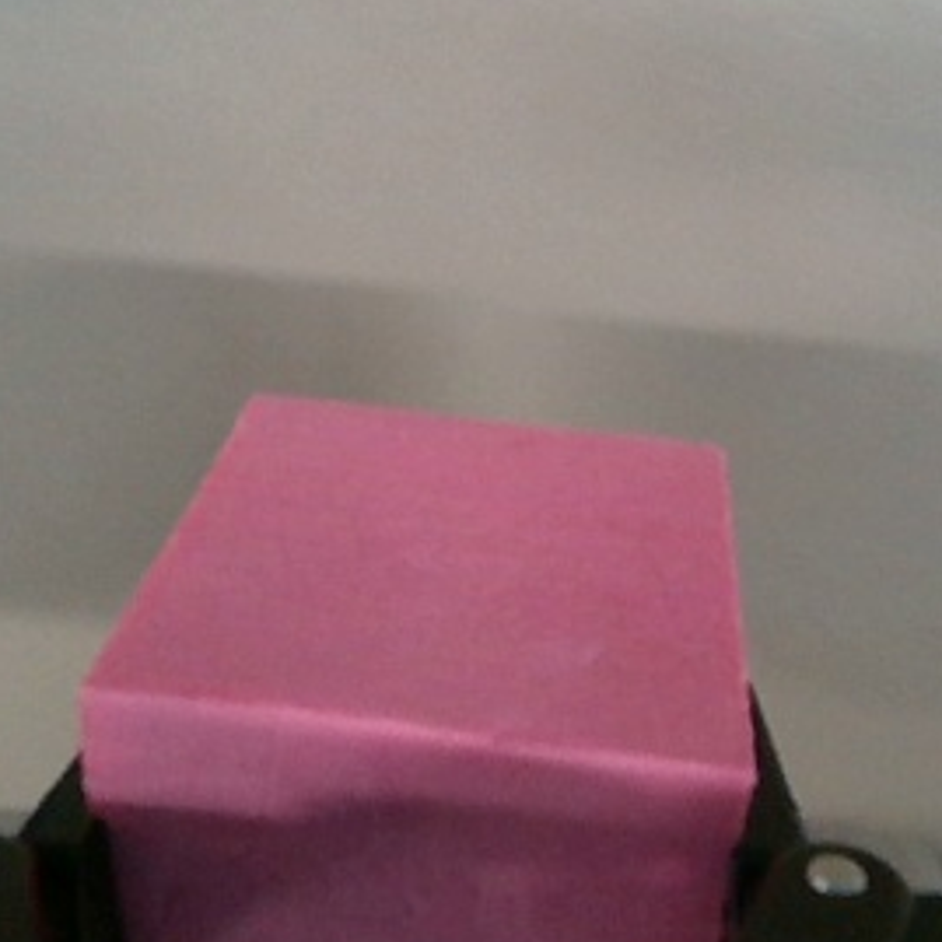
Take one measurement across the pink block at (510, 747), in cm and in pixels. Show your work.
Physical size ≈ 6.0 cm
Edges: (85, 747), (751, 747)
Size in pixels = 751 - 85 = 666 px
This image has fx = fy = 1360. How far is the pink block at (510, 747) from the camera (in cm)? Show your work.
Distance = focal length * physical size / size in pixels = 1360 * 6.0 / 666 = 12.3 cm
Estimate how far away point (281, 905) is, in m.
0.12
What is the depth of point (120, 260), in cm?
25.3
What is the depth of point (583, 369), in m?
0.26
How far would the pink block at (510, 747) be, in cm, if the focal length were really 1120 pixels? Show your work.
Distance = focal length * physical size / size in pixels = 1120 * 6.0 / 666 = 10.1 cm
